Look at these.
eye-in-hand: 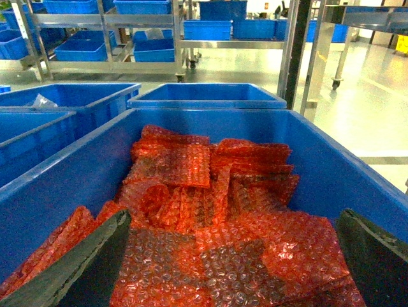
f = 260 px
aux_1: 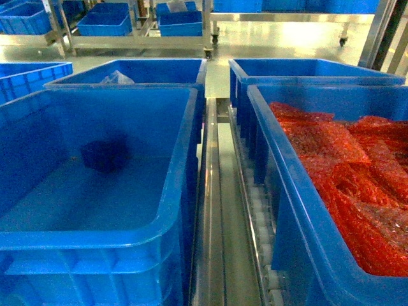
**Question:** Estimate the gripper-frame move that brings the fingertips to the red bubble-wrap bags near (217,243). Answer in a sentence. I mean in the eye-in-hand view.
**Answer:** In gripper coordinates, the offset from the fingertips to the red bubble-wrap bags near (217,243) is 0.2cm left, 14.5cm down and 11.5cm forward.

